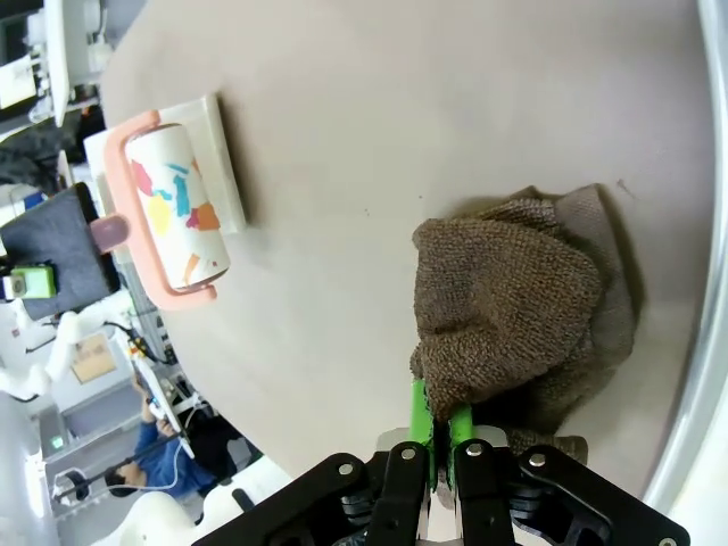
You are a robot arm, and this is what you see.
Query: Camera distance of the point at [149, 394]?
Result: Depth: 2.226 metres.
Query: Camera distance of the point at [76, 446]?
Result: Depth: 4.058 metres.
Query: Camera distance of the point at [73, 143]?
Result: Depth: 1.457 metres.
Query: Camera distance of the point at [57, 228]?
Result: Depth: 0.224 metres.
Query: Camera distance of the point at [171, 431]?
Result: Depth: 2.119 metres.
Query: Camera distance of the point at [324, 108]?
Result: Depth: 0.198 metres.
